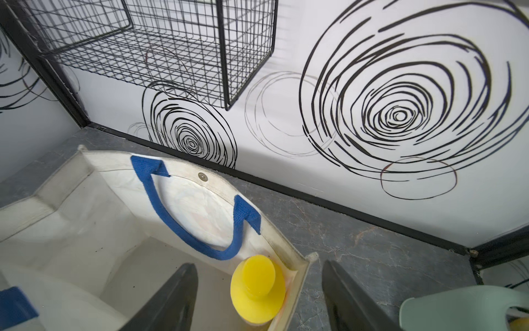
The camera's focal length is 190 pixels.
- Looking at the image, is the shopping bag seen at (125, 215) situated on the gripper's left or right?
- Left, judging by the image.
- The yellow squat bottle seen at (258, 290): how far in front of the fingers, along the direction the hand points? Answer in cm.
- 2.5 cm ahead.
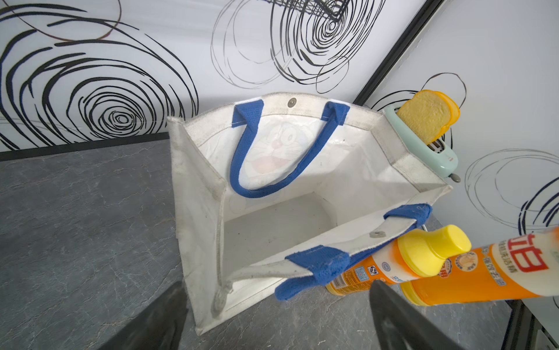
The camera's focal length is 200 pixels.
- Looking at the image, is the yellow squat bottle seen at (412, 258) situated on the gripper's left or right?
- Right, judging by the image.
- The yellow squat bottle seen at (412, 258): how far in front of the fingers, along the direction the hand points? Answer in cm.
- 10.1 cm ahead.
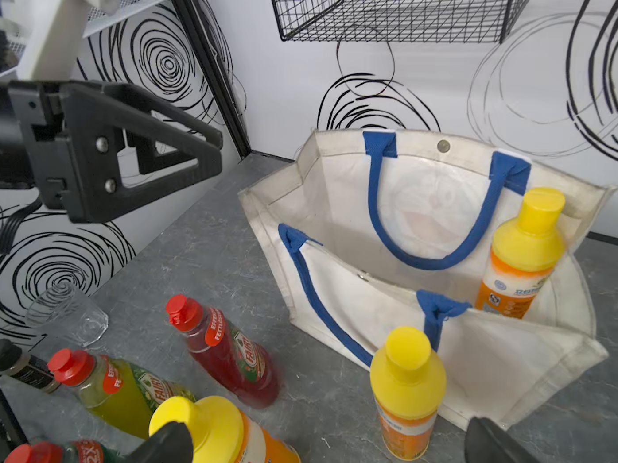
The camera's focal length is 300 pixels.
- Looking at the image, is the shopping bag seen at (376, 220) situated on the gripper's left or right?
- Right, judging by the image.
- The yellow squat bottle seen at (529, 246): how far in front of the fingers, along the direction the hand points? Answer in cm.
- 16.6 cm ahead.
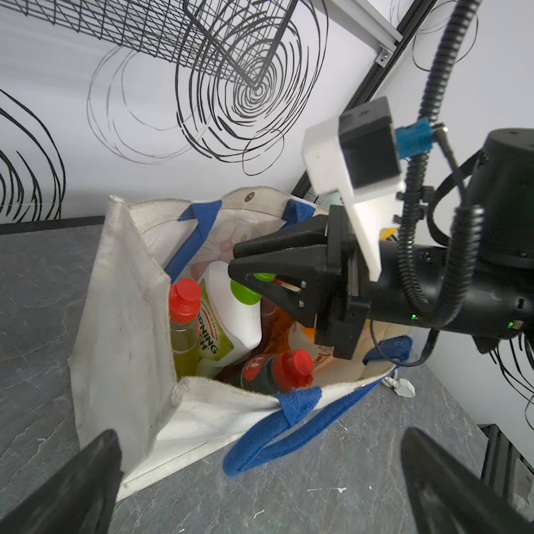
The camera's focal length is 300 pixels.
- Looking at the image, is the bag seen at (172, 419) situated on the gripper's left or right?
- Left, judging by the image.
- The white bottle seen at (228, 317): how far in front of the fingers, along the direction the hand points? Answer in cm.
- 15.5 cm ahead.
